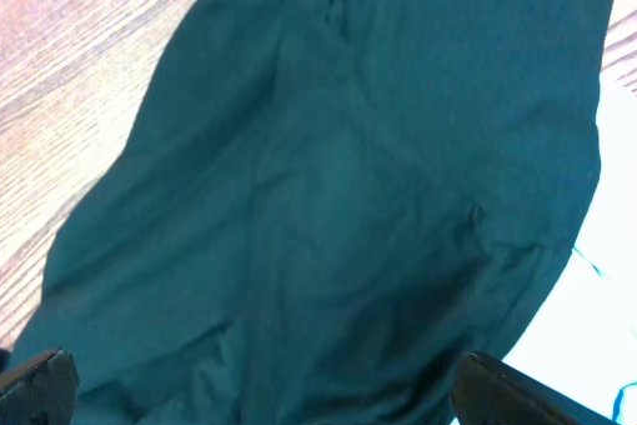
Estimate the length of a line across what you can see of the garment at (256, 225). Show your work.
Real span ~ 35.5 cm
Edges: (64, 225), (580, 225)
Apparent span = 580 - 64 = 516 px
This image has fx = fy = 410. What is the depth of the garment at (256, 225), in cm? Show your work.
Distance from the camera = focal length * real span / apparent span = 410 * 35.5 / 516 = 28.2 cm
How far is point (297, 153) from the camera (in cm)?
28.3
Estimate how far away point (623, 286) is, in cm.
24.4
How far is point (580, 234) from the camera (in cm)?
24.9
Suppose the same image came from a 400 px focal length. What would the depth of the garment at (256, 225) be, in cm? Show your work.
Distance from the camera = focal length * real span / apparent span = 400 * 35.5 / 516 = 27.5 cm
